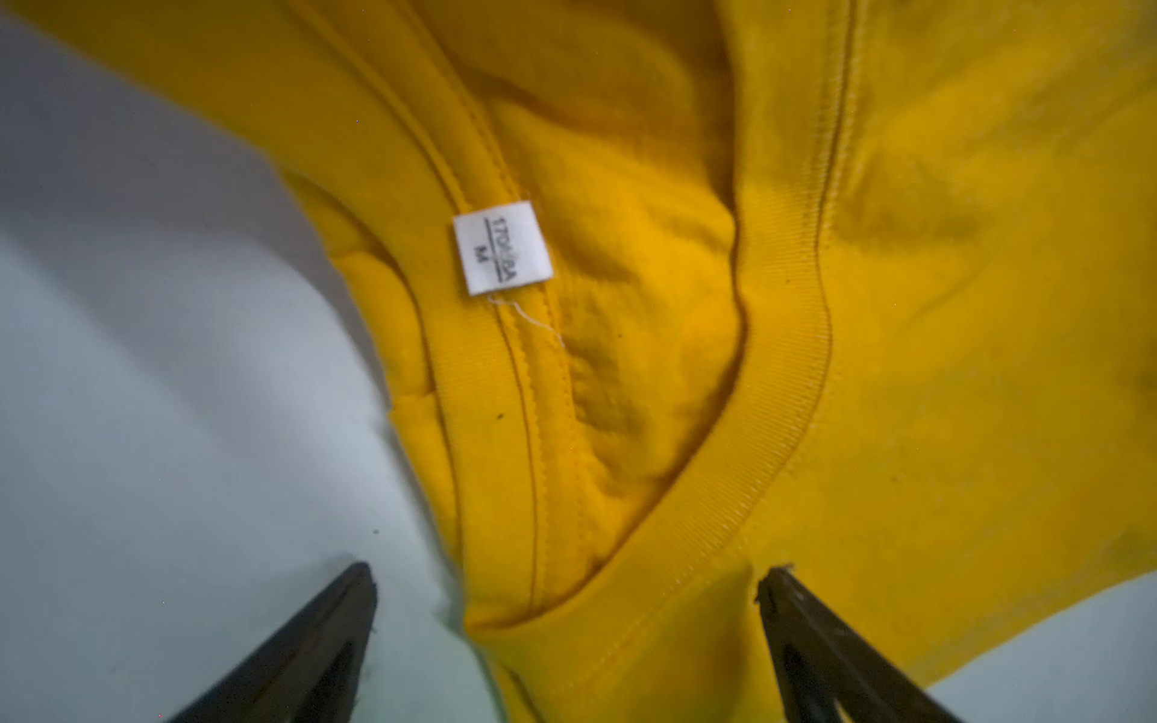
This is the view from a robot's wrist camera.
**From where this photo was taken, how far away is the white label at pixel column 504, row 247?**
About 8.3 cm from the camera.

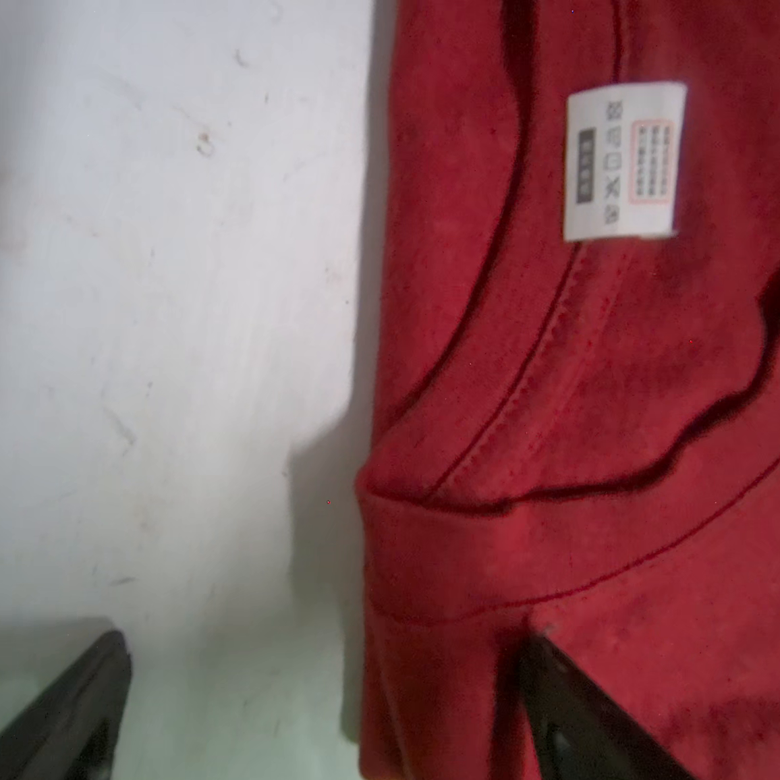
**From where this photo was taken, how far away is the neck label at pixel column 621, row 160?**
About 8.5 cm from the camera.

